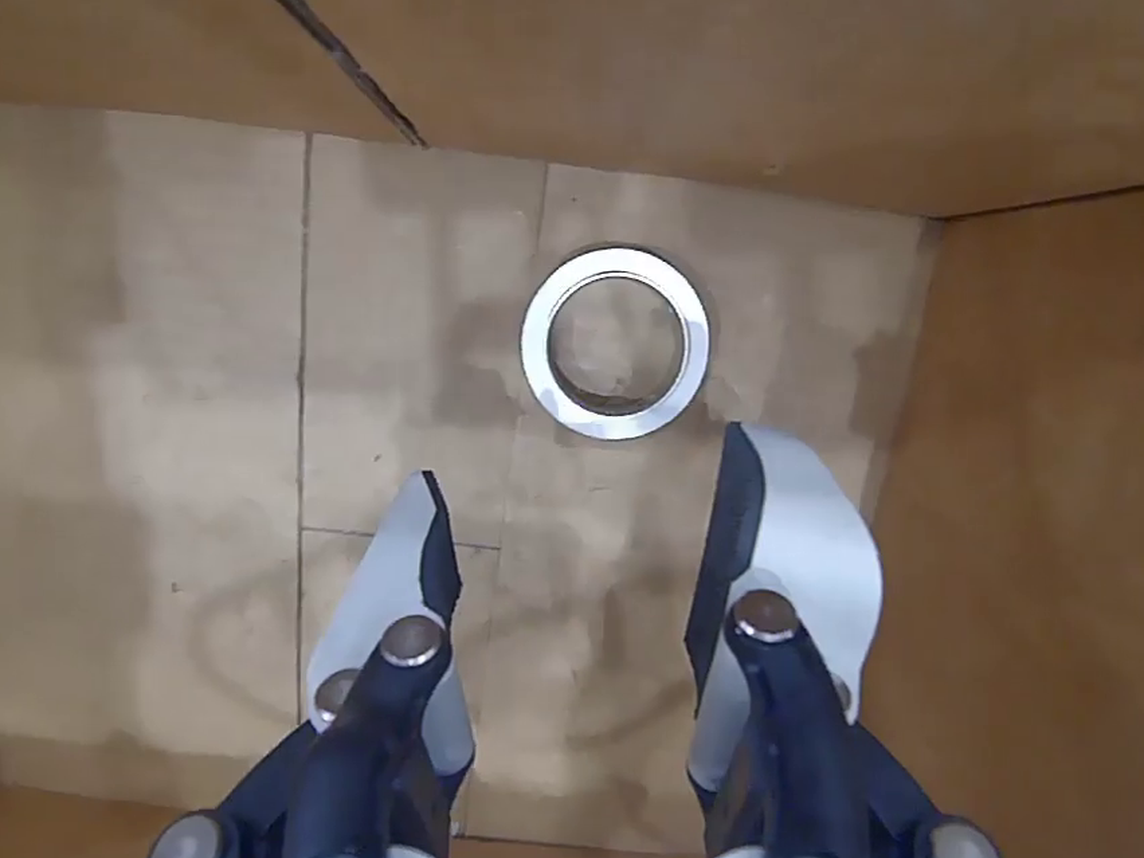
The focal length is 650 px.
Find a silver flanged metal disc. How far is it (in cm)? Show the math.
Pixel: (596, 266)
Edges: (615, 246), (615, 439)
Apparent size = 439 - 246 = 193 px
Physical size ≈ 5.5 cm
Depth = focal length * physical size / apparent size = 650 * 5.5 / 193 = 18.5 cm
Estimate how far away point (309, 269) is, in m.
0.186
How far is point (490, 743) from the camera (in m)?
0.223
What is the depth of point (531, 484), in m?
0.203
